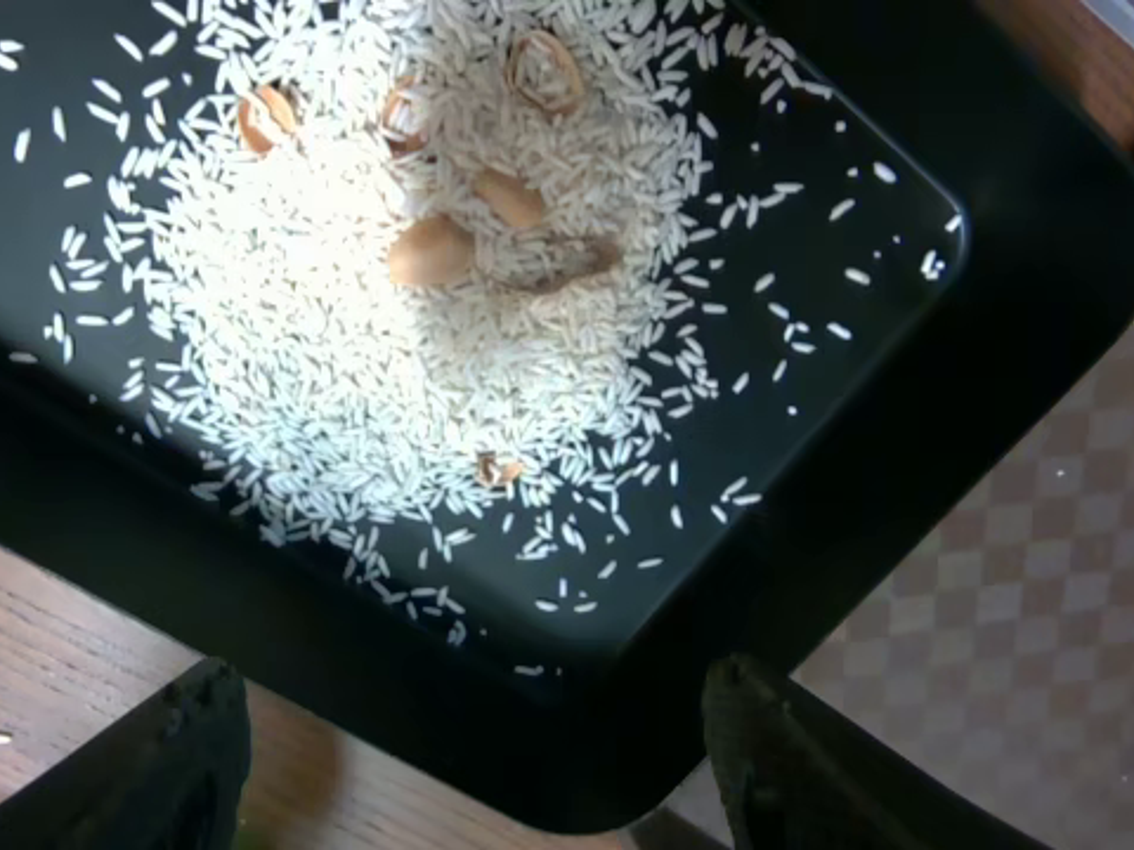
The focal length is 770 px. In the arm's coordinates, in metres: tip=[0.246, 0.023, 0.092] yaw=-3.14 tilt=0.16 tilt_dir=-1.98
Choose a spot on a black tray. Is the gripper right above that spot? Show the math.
Black tray: at (572, 744)
Spot straight below the gripper: (442, 440)
Gap right in the image ≈ 0.036 m
Gap up in the image ≈ -0.084 m
Image right, in the arm's axes = (cos(yaw), sin(yaw)) = (cos(-3.14), sin(-3.14)) = (-1.000, -0.002)
Image up, in the arm's axes = (-sin(yaw), cos(yaw)) = (0.002, -1.000)
Move = gap right × image right + gap up × image up = 0.036 × (-1.000, -0.002) + (-0.084) × (0.002, -1.000) = (-0.036, 0.084) m
New position = tip + move = (0.246, 0.023) + (-0.036, 0.084) = (0.210, 0.107) m
Distance to move = √((-0.036)² + 0.084²) = 0.091 m
Lined up (within 0.02 m)? 0.091 ≥ 0.02, so no
